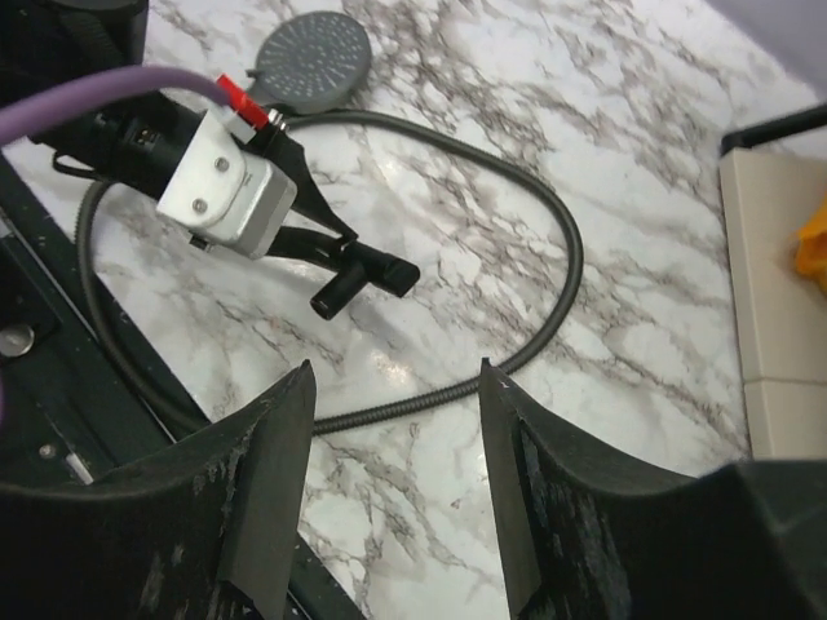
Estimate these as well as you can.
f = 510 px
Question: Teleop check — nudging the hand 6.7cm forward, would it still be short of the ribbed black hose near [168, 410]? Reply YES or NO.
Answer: YES

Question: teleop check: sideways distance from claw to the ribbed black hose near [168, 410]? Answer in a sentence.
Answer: The left-right offset of the ribbed black hose near [168, 410] with respect to the end effector is 20.1cm to the left.

